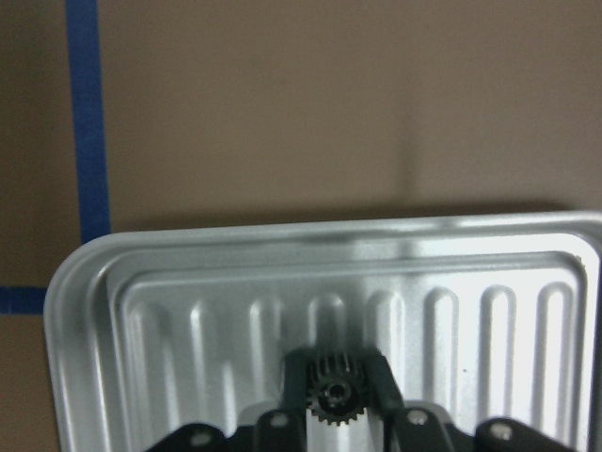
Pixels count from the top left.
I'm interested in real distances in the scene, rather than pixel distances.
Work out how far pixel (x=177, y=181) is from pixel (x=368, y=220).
6.7 cm
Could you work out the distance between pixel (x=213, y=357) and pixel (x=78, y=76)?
10.7 cm
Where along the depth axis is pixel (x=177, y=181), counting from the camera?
15.0 cm
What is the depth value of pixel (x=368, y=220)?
15.1 cm
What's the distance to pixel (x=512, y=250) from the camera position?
15.5 cm
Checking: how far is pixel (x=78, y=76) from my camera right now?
14.6 cm
